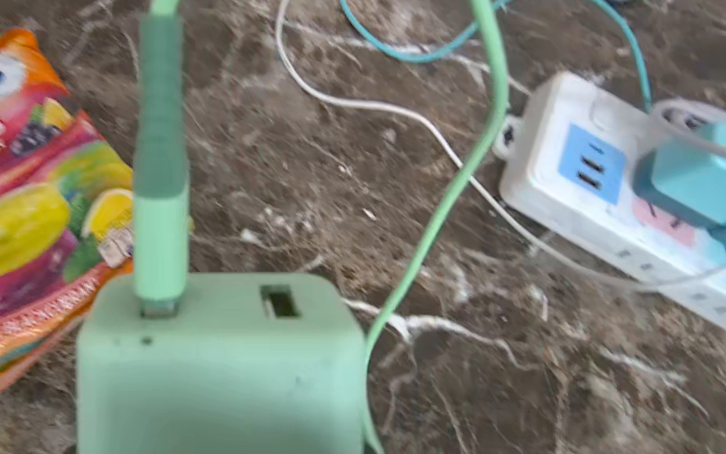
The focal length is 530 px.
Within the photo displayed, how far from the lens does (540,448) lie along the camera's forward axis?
30.1cm

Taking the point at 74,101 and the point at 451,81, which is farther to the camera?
the point at 451,81

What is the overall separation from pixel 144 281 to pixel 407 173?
26.1 cm

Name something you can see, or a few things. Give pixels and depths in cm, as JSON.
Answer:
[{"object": "green charger", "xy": [217, 407], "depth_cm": 7.0}]

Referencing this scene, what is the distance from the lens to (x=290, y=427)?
0.073 m

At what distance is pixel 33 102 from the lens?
0.220 meters

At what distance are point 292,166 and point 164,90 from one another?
22.7cm

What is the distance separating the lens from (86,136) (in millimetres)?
229

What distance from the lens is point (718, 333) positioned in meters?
0.362

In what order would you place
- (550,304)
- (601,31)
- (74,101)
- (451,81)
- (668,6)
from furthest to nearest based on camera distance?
(668,6) > (601,31) > (451,81) > (550,304) > (74,101)

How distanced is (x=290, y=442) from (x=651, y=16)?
1.465ft

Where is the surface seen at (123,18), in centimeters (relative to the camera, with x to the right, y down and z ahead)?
(-14.2, -11.7, 28.3)

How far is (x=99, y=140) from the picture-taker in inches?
9.21

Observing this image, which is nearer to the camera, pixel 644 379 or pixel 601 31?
pixel 644 379

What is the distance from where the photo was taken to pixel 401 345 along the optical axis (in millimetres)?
289

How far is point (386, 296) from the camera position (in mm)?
295

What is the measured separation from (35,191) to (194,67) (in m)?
0.121

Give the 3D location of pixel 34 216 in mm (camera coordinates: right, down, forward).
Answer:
(-146, -4, 207)
